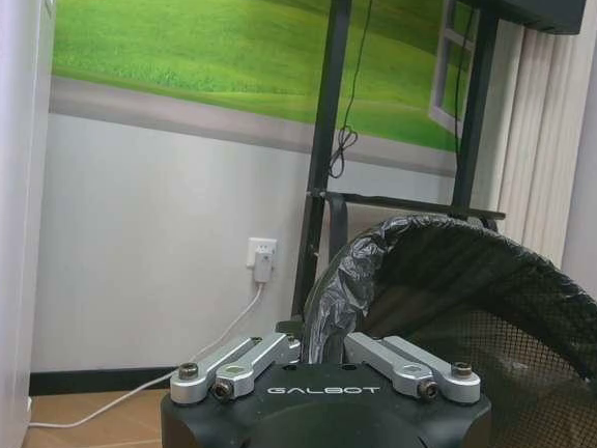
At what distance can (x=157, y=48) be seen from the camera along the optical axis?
3.311ft

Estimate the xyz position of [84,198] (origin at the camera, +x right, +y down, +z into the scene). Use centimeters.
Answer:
(-52.1, -6.2, 98.0)

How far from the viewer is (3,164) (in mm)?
487

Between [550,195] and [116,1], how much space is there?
1.43m

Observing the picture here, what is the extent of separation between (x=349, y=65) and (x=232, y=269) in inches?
27.05

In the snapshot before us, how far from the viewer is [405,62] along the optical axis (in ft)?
4.25

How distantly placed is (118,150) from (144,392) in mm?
633

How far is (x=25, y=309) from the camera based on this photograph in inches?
26.40

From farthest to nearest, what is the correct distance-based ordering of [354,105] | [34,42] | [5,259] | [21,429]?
[354,105], [21,429], [34,42], [5,259]

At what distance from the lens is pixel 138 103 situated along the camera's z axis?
100.6 cm

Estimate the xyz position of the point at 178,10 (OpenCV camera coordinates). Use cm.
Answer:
(-29.9, -53.2, 102.0)

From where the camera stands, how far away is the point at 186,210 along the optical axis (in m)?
1.08

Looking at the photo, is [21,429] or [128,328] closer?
[21,429]

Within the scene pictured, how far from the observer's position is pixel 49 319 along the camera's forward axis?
97.7 centimetres

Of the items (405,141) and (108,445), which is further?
(405,141)

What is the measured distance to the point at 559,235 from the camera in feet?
4.71

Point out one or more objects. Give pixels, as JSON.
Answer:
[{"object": "bin", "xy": [495, 324]}, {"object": "crinkled dark plastic liner", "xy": [342, 281]}]

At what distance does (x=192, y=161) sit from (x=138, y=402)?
635 millimetres
